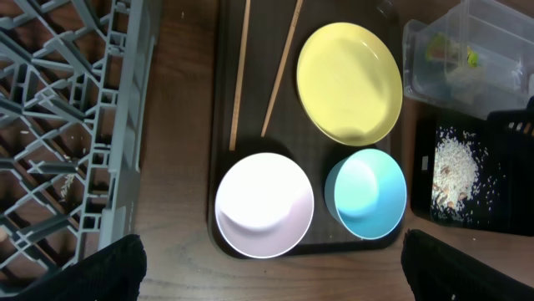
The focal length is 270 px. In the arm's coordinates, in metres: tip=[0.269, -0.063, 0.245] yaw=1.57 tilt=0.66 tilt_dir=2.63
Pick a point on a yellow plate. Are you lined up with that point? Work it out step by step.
Yellow plate: at (349, 83)
Where the gripper would land if lowered vertically: (194, 198)
Offset right in the picture ≈ 0.222 m
Offset up in the picture ≈ 0.173 m
Picture right, in the arm's axes = (cos(yaw), sin(yaw)) = (cos(1.57), sin(1.57)) = (0.001, 1.000)
Picture up, in the arm's axes = (-sin(yaw), cos(yaw)) = (-1.000, 0.001)
Move = offset right × picture right + offset up × picture up = 0.222 × (0.001, 1.000) + 0.173 × (-1.000, 0.001) = (-0.173, 0.222) m
New position = tip + move = (0.269, -0.063) + (-0.173, 0.222) = (0.096, 0.159) m
Length of the move = √((-0.173)² + 0.222²) = 0.281 m
Lined up (within 0.02 m)? 0.281 ≥ 0.02, so no
